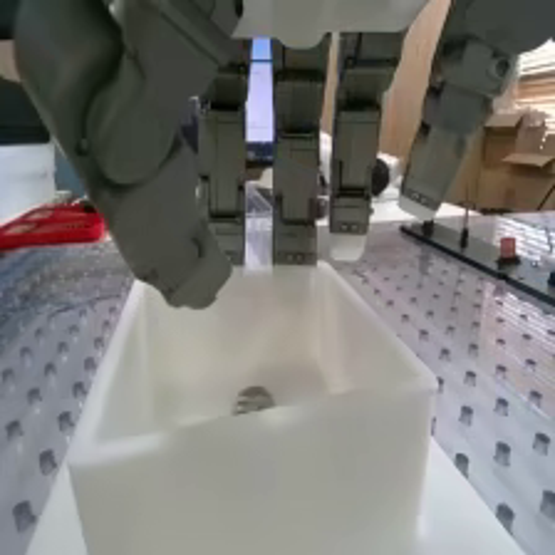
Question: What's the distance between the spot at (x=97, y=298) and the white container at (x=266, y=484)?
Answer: 28.1 centimetres or so.

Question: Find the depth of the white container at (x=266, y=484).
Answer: Maybe 10.2 centimetres.

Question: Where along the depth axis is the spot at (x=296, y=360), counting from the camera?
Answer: Estimated at 20.6 centimetres.

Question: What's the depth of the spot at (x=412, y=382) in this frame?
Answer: Around 11.0 centimetres.

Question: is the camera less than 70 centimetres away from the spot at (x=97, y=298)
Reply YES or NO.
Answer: YES

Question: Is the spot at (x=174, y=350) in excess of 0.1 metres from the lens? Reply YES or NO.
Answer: YES

